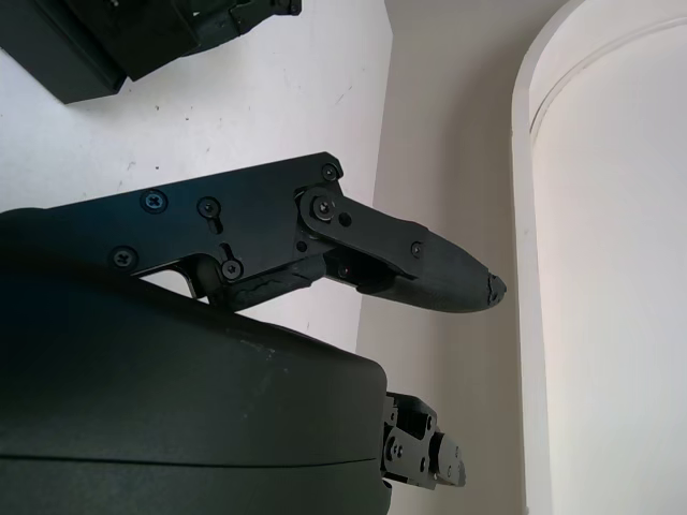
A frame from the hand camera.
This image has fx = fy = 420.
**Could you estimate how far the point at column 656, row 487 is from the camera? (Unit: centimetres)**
58.9 cm from the camera.

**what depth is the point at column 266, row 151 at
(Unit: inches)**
15.6 in.

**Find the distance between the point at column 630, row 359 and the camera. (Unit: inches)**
25.4 in or so.

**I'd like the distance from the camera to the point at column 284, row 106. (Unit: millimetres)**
It's about 426 mm away.

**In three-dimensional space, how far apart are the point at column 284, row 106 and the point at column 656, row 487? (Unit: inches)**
About 27.8 in, straight-line.

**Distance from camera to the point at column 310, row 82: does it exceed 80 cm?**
No

